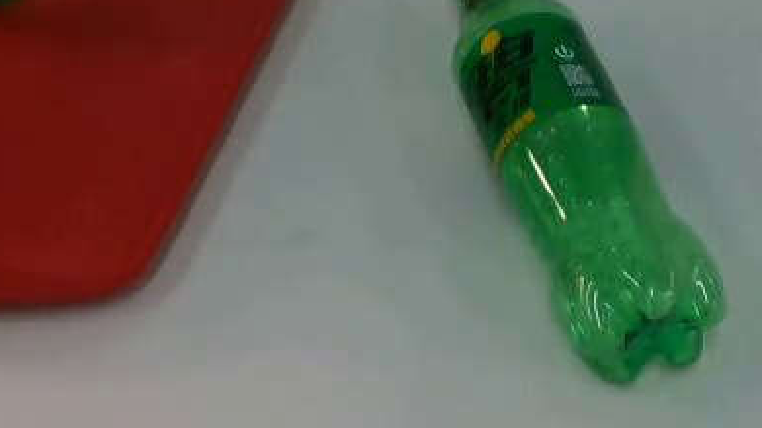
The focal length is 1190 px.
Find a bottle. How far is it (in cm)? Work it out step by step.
Position in the image: (635, 280)
Edge pixels: (507, 189), (630, 120)
Span in the image = √((630 - 507)² + (189 - 120)²) = 141 px
Real span ≈ 5.6 cm
Distance from the camera = focal length × real span / span in the image = 1190 × 5.6 / 141 = 47.3 cm
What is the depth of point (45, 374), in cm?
46.0
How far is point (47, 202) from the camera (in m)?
0.513
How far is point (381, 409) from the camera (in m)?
0.449
